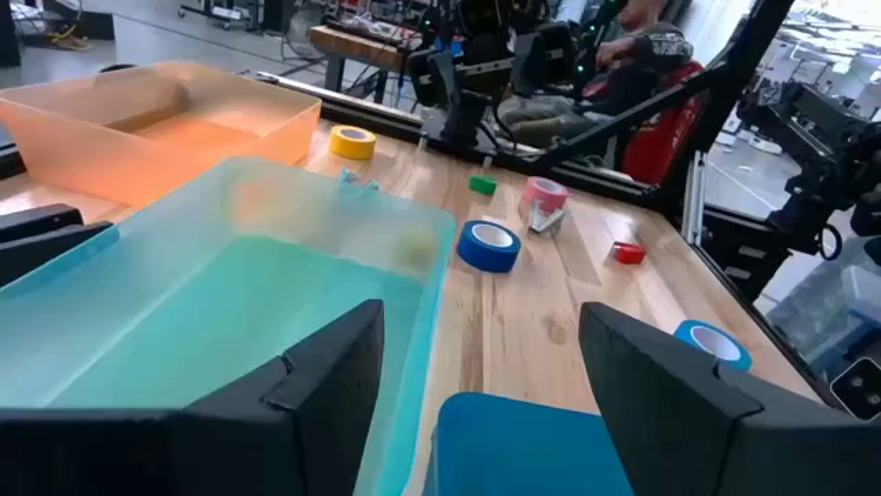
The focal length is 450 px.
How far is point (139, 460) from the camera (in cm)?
3.5
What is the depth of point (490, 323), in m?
0.349
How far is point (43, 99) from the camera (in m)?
0.381
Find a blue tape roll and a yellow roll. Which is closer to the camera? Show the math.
Blue tape roll: pixel (487, 248), depth ≈ 41.1 cm
Yellow roll: pixel (353, 139), depth ≈ 56.6 cm
Compare the depths: 41.1 < 56.6
Closer: blue tape roll
